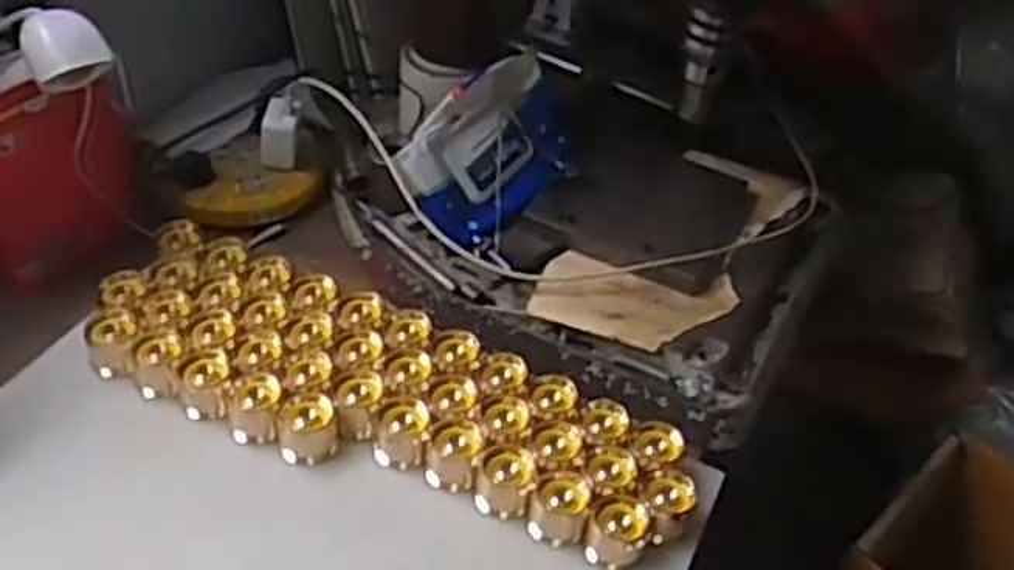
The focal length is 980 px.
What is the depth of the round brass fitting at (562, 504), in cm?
67.7
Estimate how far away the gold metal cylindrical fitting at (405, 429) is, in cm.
71.2
